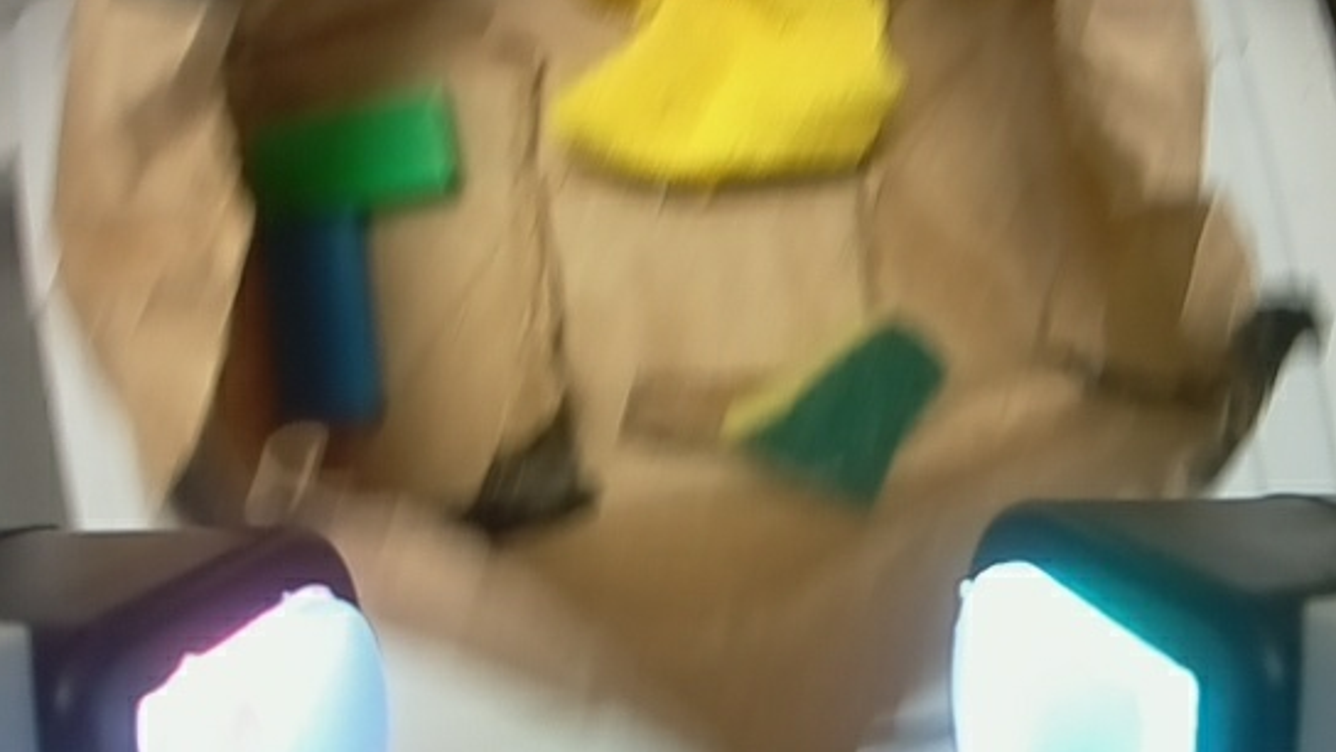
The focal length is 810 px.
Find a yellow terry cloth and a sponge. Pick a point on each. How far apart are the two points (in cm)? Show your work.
Yellow terry cloth: at (757, 72), depth ~ 24.0 cm
Sponge: at (833, 423), depth ~ 22.0 cm
Gap across the image ~ 10.3 cm
Depth gap = 24.0 - 22.0 = 2.0 cm
Distance = sqrt(gap across the image**2 + depth gap**2) = sqrt(10.3**2 + 2.0**2) = 10.5 cm
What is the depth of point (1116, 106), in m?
0.16
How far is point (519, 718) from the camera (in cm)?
25.7
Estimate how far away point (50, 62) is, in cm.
27.1
